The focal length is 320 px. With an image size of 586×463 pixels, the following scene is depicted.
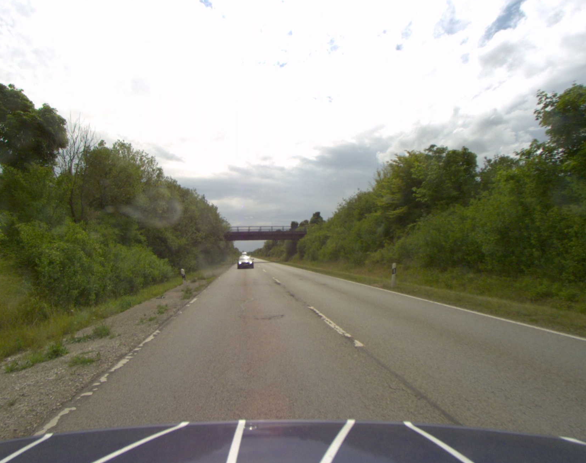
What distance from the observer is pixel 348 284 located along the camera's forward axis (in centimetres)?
1751

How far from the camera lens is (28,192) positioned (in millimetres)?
11704

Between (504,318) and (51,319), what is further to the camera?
(504,318)

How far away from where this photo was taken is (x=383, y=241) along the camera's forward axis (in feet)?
98.8

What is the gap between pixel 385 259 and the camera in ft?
79.3

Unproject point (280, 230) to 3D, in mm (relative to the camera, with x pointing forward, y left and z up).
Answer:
(75482, 3541, -33)

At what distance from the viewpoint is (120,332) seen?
6.92 metres

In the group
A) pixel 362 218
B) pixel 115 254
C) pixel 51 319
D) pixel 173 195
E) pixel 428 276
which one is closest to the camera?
pixel 51 319

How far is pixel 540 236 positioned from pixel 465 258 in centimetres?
351

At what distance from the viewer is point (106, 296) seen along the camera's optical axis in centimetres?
1067

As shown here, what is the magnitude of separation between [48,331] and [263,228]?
61.8m

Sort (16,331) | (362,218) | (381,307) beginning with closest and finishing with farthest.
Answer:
(16,331)
(381,307)
(362,218)

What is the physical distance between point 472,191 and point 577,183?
1248 centimetres

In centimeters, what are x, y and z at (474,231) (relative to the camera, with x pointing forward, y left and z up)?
(1616, -794, -11)

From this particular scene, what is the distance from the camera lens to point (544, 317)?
9.03 metres

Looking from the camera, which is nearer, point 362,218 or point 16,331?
point 16,331

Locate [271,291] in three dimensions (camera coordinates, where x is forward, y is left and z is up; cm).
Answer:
(1460, 111, -275)

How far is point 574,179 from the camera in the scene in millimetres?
12882

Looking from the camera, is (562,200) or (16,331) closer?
(16,331)

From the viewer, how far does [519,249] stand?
1342 cm

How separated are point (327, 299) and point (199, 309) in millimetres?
4761

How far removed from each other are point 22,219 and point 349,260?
92.6 ft

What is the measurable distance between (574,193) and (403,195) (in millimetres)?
15715
